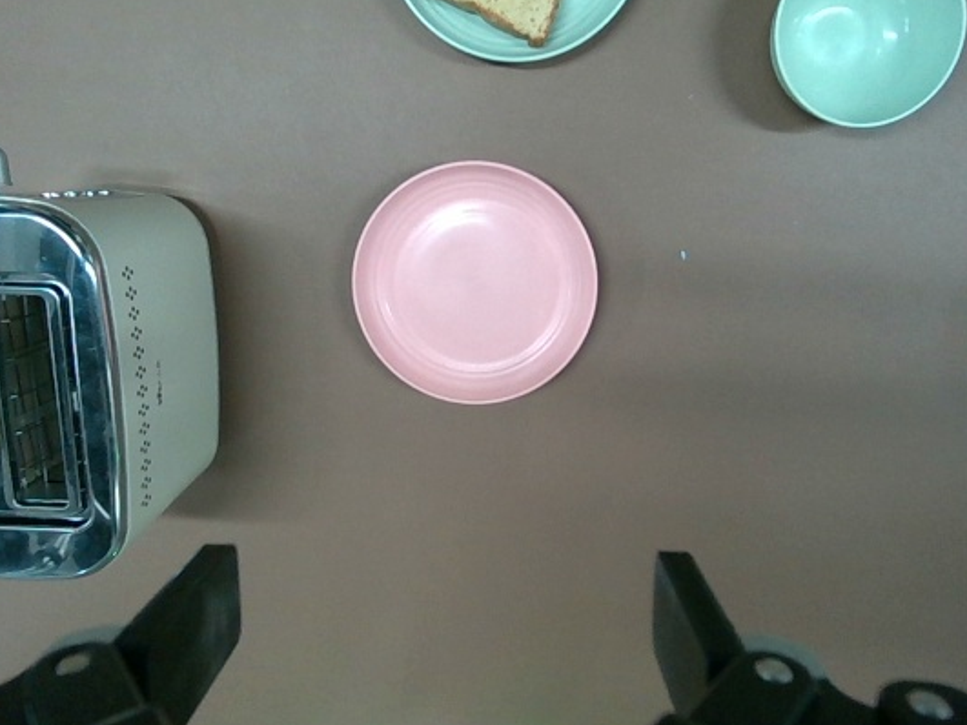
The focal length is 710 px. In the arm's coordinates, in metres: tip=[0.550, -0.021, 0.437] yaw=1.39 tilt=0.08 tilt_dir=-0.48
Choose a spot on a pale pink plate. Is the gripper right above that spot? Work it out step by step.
Pale pink plate: at (476, 281)
Spot straight below the gripper: (492, 310)
Gap right in the image ≈ -0.013 m
Gap up in the image ≈ 0.024 m
Image right, in the arm's axes = (cos(yaw), sin(yaw)) = (cos(1.39), sin(1.39)) = (0.180, 0.984)
Image up, in the arm's axes = (-sin(yaw), cos(yaw)) = (-0.984, 0.180)
Move = gap right × image right + gap up × image up = -0.013 × (0.180, 0.984) + 0.024 × (-0.984, 0.180) = (-0.026, -0.008) m
Target = tip + move = (0.550, -0.021) + (-0.026, -0.008) = (0.524, -0.029) m
Length of the move = √((-0.026)² + (-0.008)²) = 0.027 m
Lined up (within 0.02 m)? 0.027 ≥ 0.02, so no
